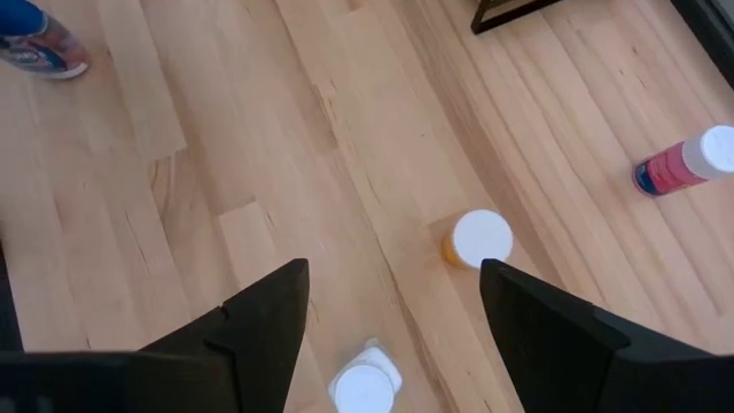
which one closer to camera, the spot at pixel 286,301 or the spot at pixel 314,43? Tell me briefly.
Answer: It's the spot at pixel 286,301.
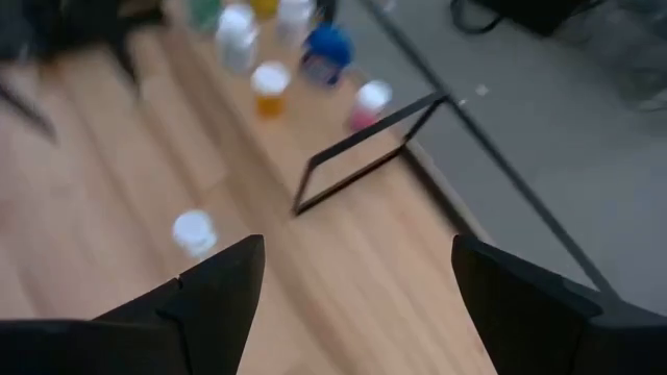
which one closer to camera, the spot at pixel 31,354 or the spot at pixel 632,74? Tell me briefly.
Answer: It's the spot at pixel 31,354.
